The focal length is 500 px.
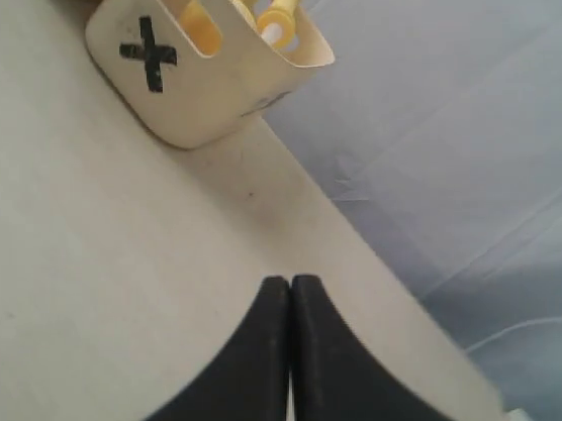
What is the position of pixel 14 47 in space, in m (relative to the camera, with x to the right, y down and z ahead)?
(-0.208, -0.127, 0.389)

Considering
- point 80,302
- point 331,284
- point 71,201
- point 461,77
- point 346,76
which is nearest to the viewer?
point 80,302

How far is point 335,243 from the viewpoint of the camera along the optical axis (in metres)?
0.64

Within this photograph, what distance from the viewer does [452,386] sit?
0.64 meters

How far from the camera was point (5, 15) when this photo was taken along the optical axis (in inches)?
15.79

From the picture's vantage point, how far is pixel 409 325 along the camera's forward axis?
2.146ft

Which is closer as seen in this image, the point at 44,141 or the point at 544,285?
the point at 44,141

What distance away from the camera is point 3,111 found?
34.7cm

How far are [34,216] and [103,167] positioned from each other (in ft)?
0.27

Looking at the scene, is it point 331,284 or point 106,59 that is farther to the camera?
point 331,284

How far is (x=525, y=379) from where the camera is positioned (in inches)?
31.94

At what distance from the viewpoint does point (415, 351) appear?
62.0 cm

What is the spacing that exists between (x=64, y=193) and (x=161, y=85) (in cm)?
14.0

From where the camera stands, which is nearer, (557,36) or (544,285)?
(557,36)

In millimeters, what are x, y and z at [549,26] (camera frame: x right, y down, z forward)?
(362, -248, 657)

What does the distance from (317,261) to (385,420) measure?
1.671 ft

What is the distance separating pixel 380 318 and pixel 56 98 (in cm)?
42.3

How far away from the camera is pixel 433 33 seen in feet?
2.33

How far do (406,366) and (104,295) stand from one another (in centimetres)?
37.9

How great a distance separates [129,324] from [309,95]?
56.0cm

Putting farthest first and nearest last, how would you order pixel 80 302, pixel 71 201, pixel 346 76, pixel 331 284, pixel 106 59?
pixel 346 76 > pixel 331 284 > pixel 106 59 > pixel 71 201 > pixel 80 302

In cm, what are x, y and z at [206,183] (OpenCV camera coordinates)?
(-7.3, -2.7, 49.2)

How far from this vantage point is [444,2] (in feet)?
2.27
